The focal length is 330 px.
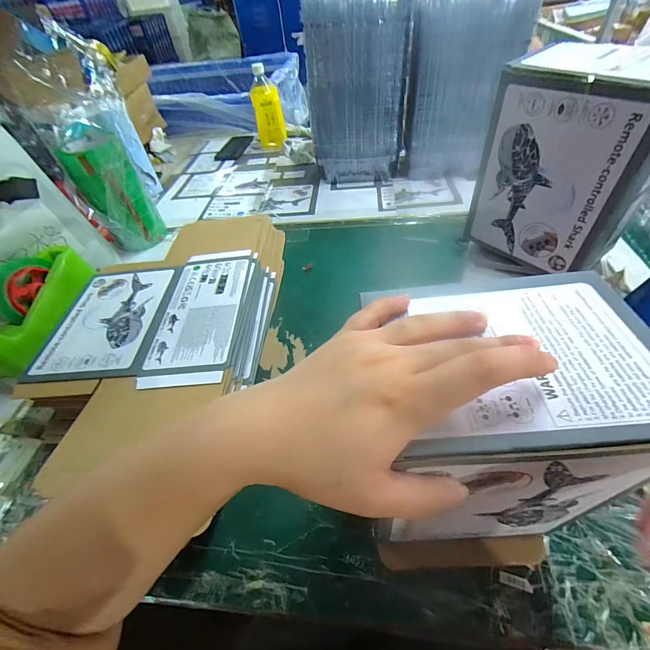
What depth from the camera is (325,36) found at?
59.3 centimetres

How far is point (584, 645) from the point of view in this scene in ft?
0.812

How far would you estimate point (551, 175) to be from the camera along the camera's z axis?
0.345m

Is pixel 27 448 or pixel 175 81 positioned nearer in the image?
pixel 27 448

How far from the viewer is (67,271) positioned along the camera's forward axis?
494 mm

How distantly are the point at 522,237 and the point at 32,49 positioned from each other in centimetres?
78.4

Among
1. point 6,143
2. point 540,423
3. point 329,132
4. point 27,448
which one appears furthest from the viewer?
point 329,132

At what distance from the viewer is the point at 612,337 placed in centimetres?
17.2

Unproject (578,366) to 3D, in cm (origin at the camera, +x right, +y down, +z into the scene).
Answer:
(12.6, 2.0, 16.4)

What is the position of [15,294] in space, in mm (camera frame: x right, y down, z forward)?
(-432, -42, 460)

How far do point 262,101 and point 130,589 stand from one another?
103.6cm

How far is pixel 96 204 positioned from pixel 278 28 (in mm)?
1691

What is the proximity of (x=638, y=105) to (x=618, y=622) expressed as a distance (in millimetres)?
408

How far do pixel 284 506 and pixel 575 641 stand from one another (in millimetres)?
252

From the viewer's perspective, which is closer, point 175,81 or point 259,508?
point 259,508

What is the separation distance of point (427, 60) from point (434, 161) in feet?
0.601

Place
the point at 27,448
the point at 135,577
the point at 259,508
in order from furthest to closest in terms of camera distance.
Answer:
the point at 27,448 > the point at 259,508 > the point at 135,577

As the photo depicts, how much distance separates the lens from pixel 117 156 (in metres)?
0.566

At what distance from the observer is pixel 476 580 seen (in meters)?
0.276

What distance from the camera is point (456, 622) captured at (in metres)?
0.266

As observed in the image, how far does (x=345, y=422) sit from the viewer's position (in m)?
0.138

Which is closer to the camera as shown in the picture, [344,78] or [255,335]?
[255,335]

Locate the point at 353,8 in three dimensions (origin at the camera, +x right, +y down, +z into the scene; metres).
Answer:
(0.049, -0.535, 0.558)
